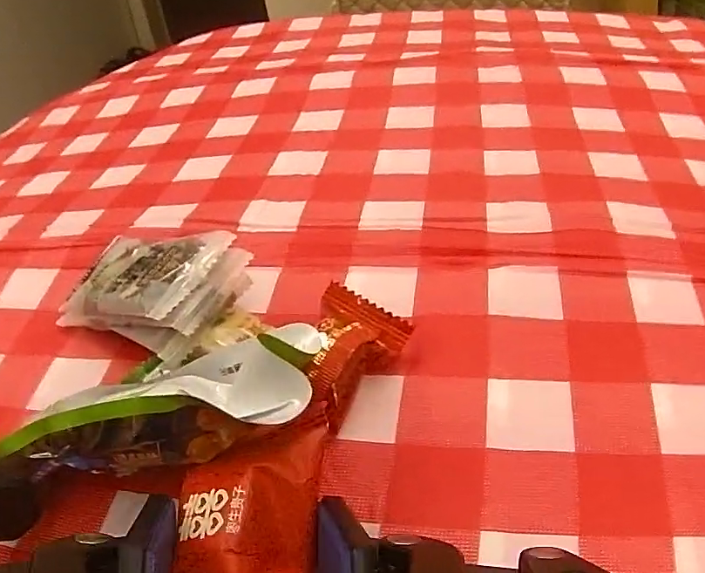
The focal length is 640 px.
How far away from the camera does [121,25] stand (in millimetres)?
2818

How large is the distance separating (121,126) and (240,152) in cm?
12.2

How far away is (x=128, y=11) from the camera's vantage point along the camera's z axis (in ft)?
9.391

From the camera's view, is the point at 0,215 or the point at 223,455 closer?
the point at 223,455

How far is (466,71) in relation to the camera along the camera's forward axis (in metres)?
0.417

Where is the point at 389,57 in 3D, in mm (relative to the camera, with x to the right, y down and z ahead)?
(32, -169, 463)

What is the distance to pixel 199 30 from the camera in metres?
3.031

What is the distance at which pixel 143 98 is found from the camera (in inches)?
18.12

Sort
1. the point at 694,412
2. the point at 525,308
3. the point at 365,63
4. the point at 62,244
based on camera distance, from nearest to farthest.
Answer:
the point at 694,412 → the point at 525,308 → the point at 62,244 → the point at 365,63

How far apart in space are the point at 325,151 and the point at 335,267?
10.6cm

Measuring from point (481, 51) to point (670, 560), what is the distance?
0.384m

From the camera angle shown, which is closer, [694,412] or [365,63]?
[694,412]

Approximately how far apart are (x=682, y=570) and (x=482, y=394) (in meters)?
0.084

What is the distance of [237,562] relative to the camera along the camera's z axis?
4.68 inches

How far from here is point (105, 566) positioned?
8.8 centimetres

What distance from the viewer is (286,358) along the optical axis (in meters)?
0.160

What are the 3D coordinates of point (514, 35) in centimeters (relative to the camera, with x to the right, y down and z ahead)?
(13.4, -19.9, 48.3)

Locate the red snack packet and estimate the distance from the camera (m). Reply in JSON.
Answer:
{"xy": [247, 536], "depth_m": 0.124}
